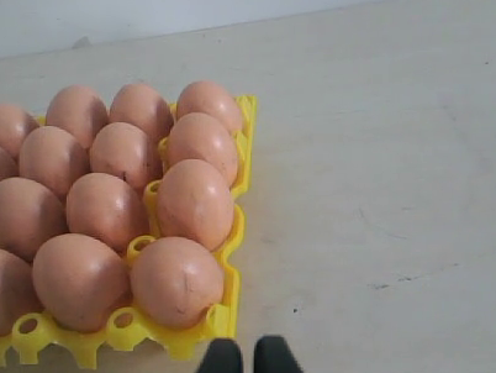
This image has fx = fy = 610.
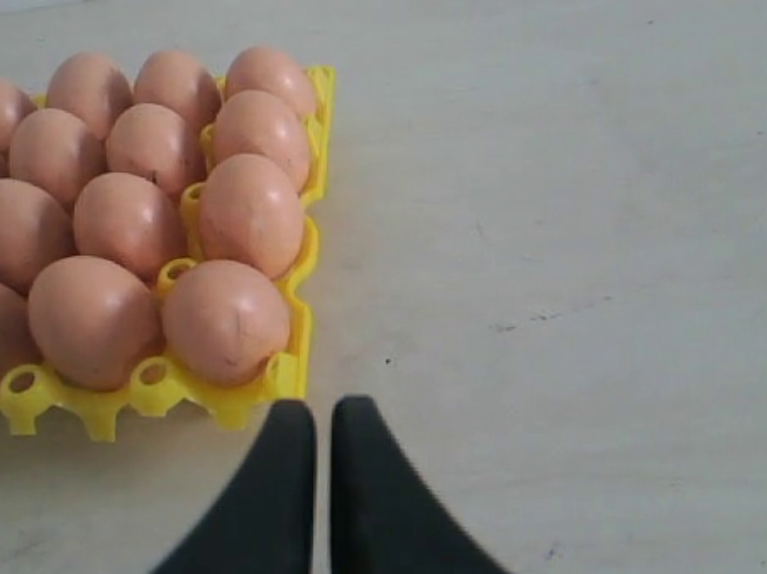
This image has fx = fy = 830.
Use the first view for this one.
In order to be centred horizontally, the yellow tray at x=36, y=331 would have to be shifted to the right.
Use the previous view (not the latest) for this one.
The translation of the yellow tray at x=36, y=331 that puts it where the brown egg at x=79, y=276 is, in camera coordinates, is 2.0 centimeters to the right, 2.6 centimeters up and 0.0 centimeters back.
